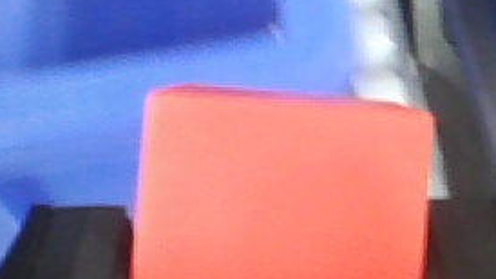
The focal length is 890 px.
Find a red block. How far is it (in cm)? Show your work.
Location: (277, 263)
Edges: (136, 231), (425, 255)
Span in pixels = √((425 - 136)² + (255 - 231)²) = 290 px
Real span ≈ 3.4 cm
Distance = focal length · real span / span in pixels = 890 · 3.4 / 290 = 10.4 cm
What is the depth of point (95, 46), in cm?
45.6
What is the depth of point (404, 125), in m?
0.10
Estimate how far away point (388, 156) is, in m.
0.10
